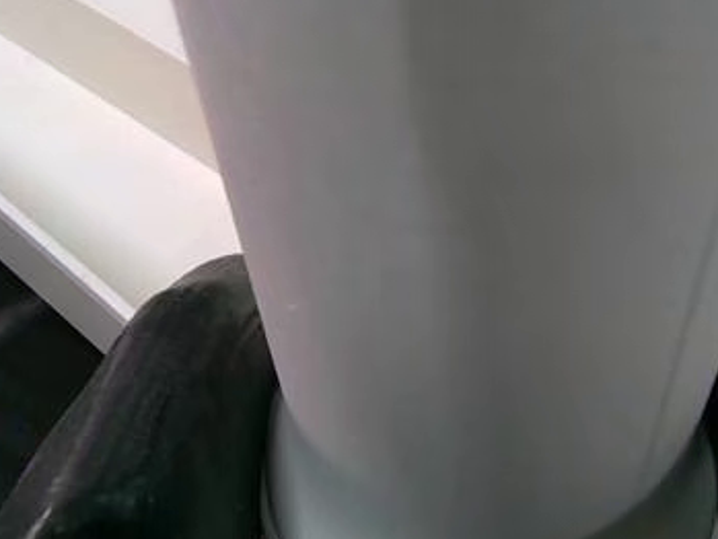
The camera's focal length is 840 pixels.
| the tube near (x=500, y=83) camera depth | 1.9 inches |
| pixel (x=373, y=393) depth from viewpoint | 2.3 inches |
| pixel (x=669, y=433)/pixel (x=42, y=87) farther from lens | pixel (x=42, y=87) |
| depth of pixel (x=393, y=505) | 2.5 inches |
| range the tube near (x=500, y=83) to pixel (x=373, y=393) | 0.9 inches |
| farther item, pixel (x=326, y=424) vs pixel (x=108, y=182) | pixel (x=108, y=182) |
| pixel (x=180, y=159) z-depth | 7.7 inches |
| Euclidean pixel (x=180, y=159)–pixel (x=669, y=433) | 6.1 inches |
